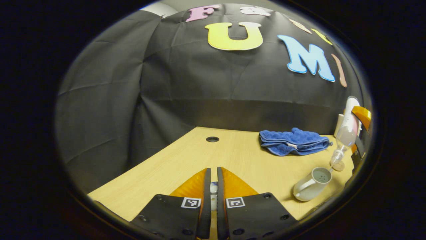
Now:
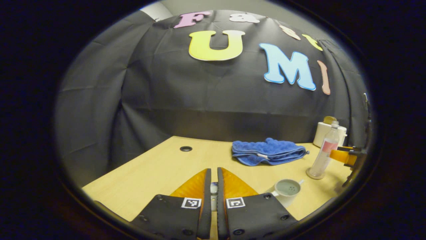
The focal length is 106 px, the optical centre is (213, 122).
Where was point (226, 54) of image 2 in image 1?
[248, 44]
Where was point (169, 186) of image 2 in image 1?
hidden
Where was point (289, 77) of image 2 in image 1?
[310, 68]
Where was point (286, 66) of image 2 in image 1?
[306, 57]
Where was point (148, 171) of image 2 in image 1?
[175, 163]
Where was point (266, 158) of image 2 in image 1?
[295, 147]
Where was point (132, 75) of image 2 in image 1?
[149, 68]
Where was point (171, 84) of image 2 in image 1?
[193, 74]
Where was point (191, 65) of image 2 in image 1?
[212, 55]
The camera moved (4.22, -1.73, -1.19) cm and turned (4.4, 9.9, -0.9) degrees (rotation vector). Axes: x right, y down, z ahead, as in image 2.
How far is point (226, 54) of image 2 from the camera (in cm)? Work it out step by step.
Match in image 1: (248, 44)
Lens distortion: too large to triangulate
Depth ≈ 45.7 cm
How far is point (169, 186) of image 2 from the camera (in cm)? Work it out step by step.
Match in image 1: hidden, so can't triangulate
Depth ≈ 20.5 cm
